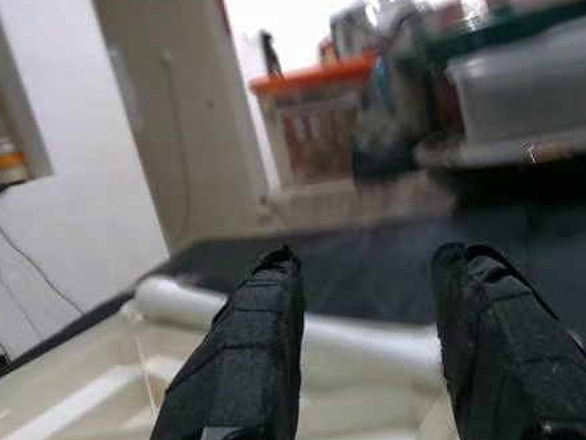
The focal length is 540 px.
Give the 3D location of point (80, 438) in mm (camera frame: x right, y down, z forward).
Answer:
(-161, 165, 405)

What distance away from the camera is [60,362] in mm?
513

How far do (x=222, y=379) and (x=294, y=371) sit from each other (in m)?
0.018

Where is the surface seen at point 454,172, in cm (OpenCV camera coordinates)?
(25.4, -7.4, 82.7)

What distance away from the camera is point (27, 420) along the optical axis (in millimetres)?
451

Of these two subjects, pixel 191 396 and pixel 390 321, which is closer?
pixel 191 396

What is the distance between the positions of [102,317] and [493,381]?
693 mm

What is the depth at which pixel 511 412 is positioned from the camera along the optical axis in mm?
64

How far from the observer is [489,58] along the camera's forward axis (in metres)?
0.772

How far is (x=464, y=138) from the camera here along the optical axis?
32.65 inches

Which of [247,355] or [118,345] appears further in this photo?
[118,345]

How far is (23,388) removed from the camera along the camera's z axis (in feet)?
1.630

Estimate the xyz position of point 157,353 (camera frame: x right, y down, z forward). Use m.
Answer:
(-0.127, 0.124, 0.499)

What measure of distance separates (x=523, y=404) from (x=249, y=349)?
1.36 inches

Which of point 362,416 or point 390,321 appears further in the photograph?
point 390,321

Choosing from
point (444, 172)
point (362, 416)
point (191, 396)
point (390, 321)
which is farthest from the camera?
point (444, 172)

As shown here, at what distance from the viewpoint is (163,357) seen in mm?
488

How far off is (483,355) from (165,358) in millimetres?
449

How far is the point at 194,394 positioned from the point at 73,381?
1.595ft

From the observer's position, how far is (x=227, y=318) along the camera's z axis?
78mm

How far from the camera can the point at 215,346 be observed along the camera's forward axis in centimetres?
7.2

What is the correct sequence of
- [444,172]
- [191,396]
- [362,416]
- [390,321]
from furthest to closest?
[444,172]
[390,321]
[362,416]
[191,396]
